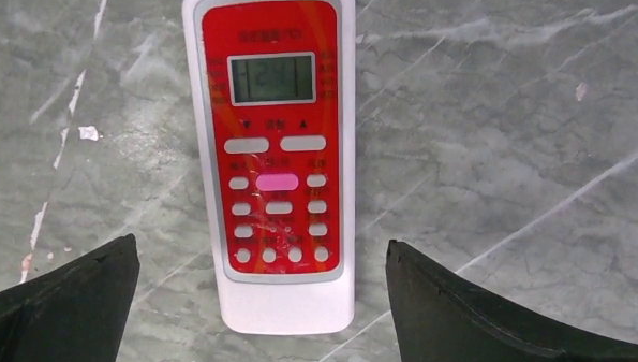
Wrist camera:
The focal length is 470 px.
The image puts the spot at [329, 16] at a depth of 14.3 centimetres.
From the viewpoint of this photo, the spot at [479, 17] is 16.0 centimetres away.
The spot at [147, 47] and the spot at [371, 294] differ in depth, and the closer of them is the spot at [147, 47].
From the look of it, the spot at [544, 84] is 16.9 centimetres from the camera.
